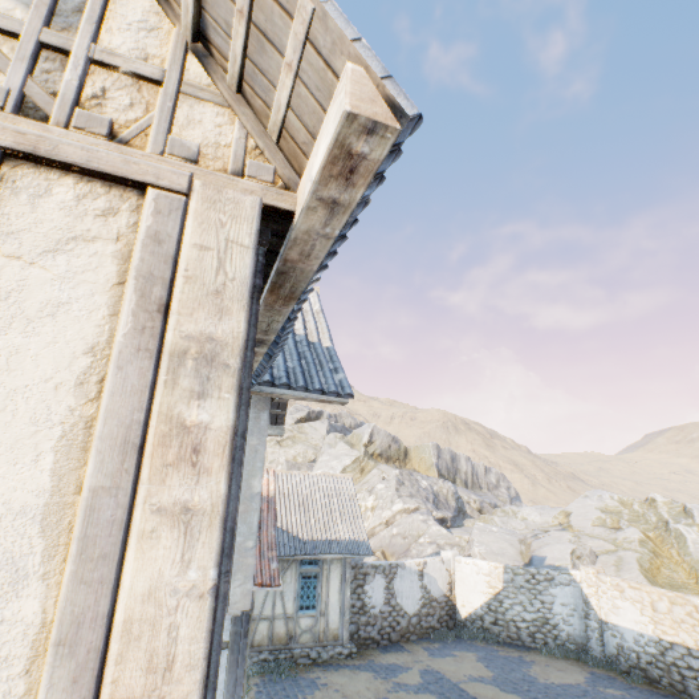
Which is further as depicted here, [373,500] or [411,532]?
[373,500]

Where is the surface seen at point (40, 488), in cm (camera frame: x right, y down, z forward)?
(-114, 51, 155)

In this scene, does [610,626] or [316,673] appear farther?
[610,626]

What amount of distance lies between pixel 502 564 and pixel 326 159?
20.5 m

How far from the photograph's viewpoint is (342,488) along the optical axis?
18239mm

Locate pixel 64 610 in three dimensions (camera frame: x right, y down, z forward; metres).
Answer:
(-0.98, 0.90, 1.43)

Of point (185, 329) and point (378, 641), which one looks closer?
point (185, 329)

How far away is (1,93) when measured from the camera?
1994 millimetres

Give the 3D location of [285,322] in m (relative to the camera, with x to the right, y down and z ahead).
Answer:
(-0.56, -0.23, 3.74)

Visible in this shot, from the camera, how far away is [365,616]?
16.0m

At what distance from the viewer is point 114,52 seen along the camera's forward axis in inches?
89.9

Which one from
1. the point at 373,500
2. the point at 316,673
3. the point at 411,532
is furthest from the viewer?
the point at 373,500

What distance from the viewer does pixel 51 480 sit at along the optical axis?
1.56m

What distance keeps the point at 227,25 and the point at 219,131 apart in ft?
1.64

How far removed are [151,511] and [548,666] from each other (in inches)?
736

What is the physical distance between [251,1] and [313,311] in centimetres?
692

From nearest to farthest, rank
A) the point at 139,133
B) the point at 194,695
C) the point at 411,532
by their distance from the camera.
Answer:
the point at 194,695 → the point at 139,133 → the point at 411,532

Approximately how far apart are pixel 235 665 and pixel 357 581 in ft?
37.7

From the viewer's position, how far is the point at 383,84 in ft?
5.78

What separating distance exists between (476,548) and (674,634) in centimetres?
886

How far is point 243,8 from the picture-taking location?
6.85 feet

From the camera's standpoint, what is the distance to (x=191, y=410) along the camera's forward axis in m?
1.81

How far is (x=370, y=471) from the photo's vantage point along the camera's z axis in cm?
3854
